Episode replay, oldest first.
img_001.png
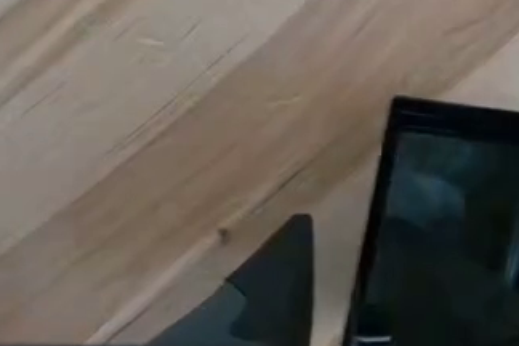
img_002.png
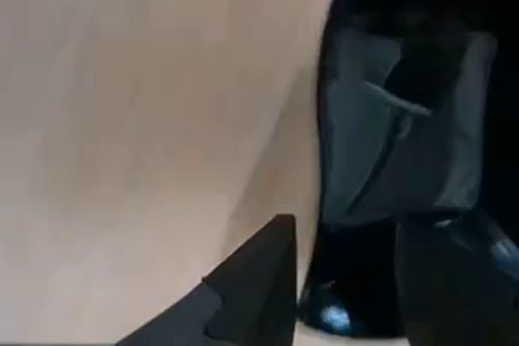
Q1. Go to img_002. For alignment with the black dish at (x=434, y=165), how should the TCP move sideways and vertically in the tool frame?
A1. 1 inch to the right; 0 inches up.

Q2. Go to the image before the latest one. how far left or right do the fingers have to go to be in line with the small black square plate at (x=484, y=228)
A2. 1 inch to the right.

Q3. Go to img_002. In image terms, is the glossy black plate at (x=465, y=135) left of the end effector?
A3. No.

